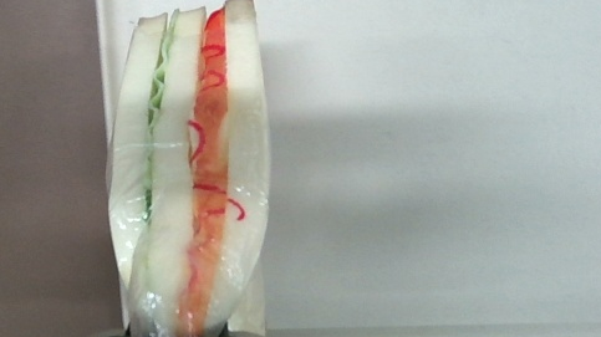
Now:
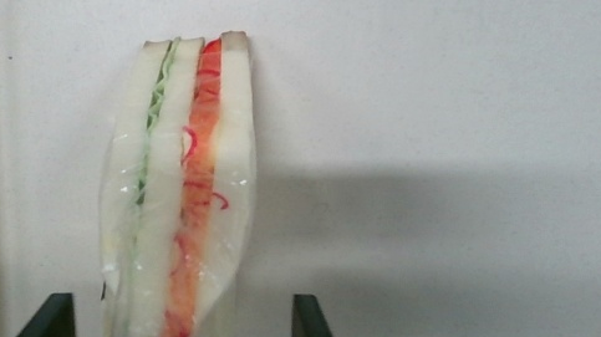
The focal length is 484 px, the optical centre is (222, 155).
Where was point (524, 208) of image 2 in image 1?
[537, 130]
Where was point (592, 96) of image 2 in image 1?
[592, 42]
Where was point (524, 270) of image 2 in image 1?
[535, 176]
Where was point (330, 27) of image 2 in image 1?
out of view
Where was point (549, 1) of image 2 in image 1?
out of view
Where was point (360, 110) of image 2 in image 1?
[417, 58]
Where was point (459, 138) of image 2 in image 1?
[492, 78]
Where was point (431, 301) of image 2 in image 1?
[465, 203]
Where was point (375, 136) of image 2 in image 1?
[428, 78]
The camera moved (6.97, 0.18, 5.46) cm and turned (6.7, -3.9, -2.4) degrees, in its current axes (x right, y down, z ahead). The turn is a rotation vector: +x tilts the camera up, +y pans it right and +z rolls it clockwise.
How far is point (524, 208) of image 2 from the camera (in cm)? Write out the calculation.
Same point in image 1: (537, 130)
Lens distortion: small
Corrected for the turn = (537, 130) rotated by (-6.7, 3.9, 2.4) degrees = (587, 201)
Shift in x = 587 - 524 = 63 px
Pixels from centre = 587 - 222 = 365 px
Depth = (focal length * move right - pixels from centre * move ahead) / shift = (484 * 6.97 - 365 * 5.46) / 63 = (3373.48 - 1992.9) / 63 = 1380.58 / 63 = 21.9 cm
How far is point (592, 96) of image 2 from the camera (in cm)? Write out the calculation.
Same point in image 1: (592, 42)
Lens distortion: small
Corrected for the turn = (592, 42) rotated by (-6.7, 3.9, 2.4) degrees = (643, 112)
Shift in x = 643 - 592 = 51 px
Pixels from centre = 643 - 222 = 421 px
Depth = (focal length * move right - pixels from centre * move ahead) / shift = (484 * 6.97 - 421 * 5.46) / 51 = (3373.48 - 2298.66) / 51 = 1074.82 / 51 = 21.1 cm
